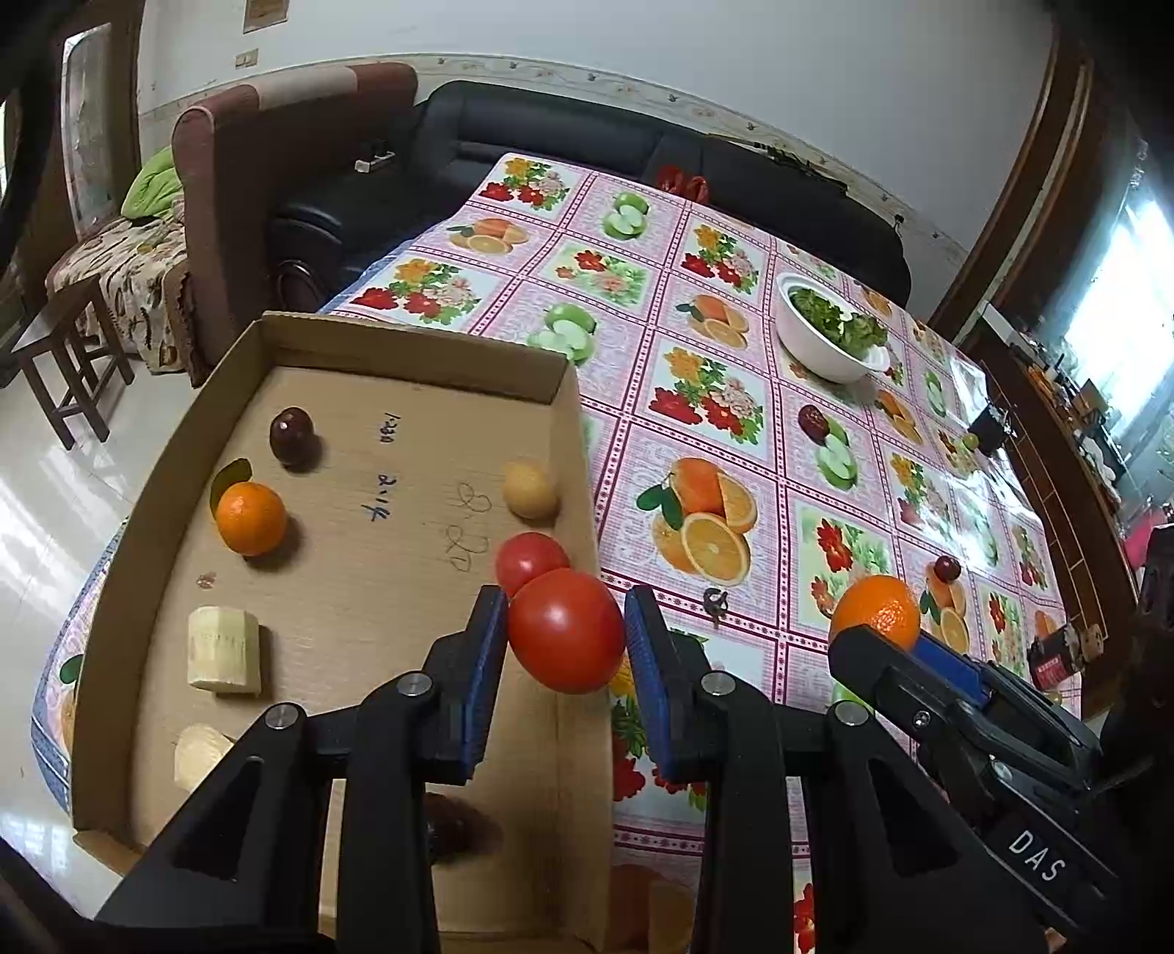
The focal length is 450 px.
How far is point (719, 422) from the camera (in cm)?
32.1
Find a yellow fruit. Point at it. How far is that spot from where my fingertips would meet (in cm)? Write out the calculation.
Where the fingertips would meet: pixel (564, 600), depth: about 13.1 cm
Yellow fruit: pixel (530, 490), depth: about 21.7 cm
Ahead = object depth - fingertip depth = 21.7 - 13.1 = 8.6 cm
Right of the fingertips: about -1.6 cm
Down from the fingertips: about -3.1 cm
Total distance = sqrt(ahead^2 + right^2 + down^2) = sqrt(8.6^2 + (-1.6)^2 + (-3.1)^2) = 9.3 cm
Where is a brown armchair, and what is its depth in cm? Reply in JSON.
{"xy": [243, 199], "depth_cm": 79.1}
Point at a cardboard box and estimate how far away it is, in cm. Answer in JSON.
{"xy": [412, 351], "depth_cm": 25.2}
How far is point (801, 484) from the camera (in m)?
0.30
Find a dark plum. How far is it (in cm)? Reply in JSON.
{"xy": [292, 437], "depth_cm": 19.5}
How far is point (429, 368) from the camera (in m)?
0.26
